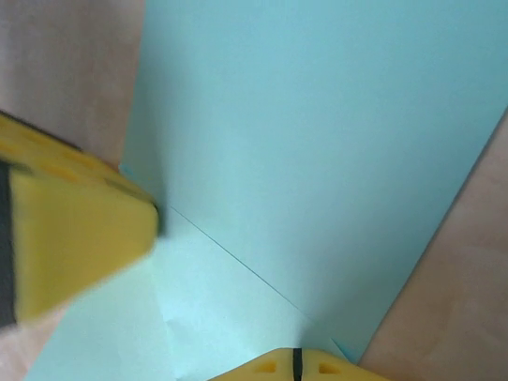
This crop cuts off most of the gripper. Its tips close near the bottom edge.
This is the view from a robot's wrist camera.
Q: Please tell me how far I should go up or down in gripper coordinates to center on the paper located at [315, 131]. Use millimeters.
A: 57 up
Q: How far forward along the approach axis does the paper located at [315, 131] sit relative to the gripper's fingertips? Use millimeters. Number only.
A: 13
